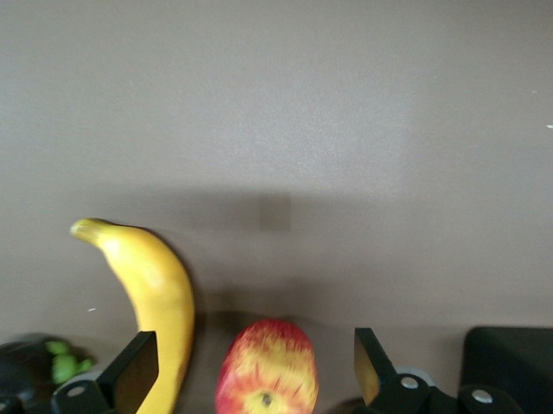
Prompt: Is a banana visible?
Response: Yes.

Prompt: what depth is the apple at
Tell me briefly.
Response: About 8.1 inches from the camera.

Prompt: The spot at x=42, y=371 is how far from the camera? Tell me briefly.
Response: It's 9.0 inches away.

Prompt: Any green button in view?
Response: No.

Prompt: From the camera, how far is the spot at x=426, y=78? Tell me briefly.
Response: Depth: 9.5 inches.

